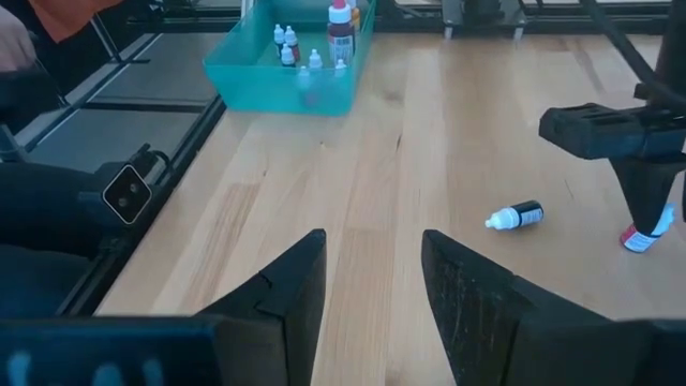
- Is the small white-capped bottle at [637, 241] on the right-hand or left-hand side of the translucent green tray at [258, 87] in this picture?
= right
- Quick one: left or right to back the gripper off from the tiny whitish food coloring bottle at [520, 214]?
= left
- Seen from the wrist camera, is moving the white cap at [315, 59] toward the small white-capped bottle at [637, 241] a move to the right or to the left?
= right
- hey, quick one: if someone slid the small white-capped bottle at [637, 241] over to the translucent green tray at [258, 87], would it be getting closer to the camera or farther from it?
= farther
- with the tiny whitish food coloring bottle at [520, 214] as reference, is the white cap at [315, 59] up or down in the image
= up
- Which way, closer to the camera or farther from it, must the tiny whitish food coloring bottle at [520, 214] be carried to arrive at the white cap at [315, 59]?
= farther
